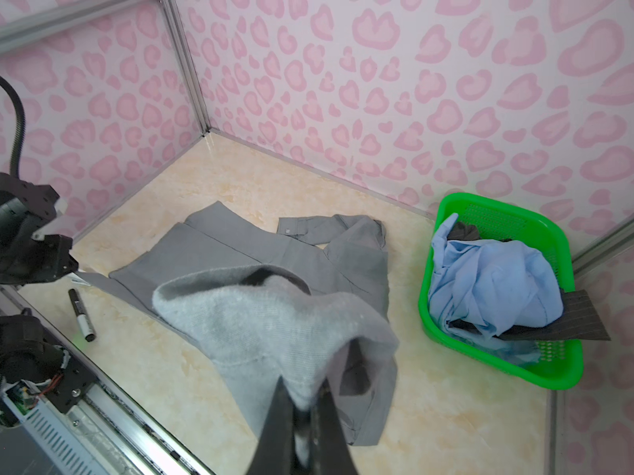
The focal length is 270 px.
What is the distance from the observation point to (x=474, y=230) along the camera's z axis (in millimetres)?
627

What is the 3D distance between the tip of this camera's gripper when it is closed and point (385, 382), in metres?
0.50

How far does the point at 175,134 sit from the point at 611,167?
3.765 feet

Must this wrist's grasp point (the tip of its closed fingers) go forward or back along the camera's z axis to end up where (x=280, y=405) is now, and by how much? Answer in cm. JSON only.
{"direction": "back", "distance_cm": 1.9}

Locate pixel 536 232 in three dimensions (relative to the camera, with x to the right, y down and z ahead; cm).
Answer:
(50.7, -1.2, 65.7)

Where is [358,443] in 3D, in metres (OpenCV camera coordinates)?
(0.069, 0.335, 0.465)

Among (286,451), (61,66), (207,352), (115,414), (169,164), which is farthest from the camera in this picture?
(169,164)

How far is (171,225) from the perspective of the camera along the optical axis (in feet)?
2.35

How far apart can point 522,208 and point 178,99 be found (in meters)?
1.05

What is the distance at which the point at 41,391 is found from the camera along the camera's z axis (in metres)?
0.47

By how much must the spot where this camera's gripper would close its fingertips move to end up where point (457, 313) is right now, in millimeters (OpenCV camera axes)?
(254, 75, 395)

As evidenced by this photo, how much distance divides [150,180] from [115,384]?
2.035 feet

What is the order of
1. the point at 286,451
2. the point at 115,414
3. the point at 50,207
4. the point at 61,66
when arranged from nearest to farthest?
the point at 286,451
the point at 50,207
the point at 115,414
the point at 61,66

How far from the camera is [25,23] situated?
1.623ft

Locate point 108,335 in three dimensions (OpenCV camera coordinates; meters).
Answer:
(-0.453, 0.200, 0.545)

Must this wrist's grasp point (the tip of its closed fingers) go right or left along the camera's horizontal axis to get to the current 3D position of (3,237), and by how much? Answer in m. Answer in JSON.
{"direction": "left", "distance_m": 0.371}

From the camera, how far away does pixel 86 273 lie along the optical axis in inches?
23.87

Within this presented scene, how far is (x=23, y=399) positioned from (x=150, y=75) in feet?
2.65

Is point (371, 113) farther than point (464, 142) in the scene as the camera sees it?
Yes

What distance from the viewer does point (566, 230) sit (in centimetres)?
65.3

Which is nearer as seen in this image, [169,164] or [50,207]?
[50,207]

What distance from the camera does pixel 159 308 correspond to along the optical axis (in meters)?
0.09

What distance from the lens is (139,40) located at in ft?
2.33

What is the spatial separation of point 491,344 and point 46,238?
2.532 ft

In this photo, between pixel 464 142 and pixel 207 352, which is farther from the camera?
pixel 464 142

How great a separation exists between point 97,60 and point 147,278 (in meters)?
0.54

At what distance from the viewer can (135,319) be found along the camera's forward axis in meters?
0.57
